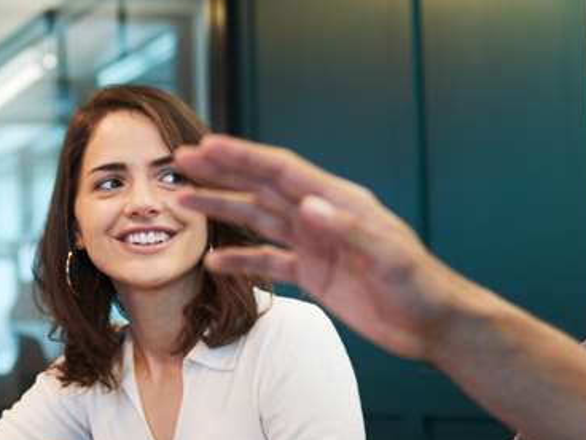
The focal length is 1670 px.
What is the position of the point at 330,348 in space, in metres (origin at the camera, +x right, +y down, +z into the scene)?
(0.06, 0.19, 2.51)

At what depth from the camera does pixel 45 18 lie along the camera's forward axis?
5471 millimetres

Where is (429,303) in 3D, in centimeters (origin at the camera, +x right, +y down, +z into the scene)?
(9, 6, 117)

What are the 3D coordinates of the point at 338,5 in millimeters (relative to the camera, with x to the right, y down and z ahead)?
(128, -612, 4843)

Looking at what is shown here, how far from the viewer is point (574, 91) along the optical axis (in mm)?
3730

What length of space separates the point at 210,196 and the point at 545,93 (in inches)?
106

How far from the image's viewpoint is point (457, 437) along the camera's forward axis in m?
4.22

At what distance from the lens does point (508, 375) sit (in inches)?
47.5

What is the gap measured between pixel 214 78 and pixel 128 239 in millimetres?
2914

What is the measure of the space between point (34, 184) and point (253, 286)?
2.84m

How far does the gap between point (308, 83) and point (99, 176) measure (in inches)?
93.4

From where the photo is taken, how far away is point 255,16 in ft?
17.6

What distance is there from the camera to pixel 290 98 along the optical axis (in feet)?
16.8

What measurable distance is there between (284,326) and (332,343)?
8cm

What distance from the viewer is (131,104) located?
2718 mm

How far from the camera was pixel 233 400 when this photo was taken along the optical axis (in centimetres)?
248

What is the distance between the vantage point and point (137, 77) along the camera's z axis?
554cm
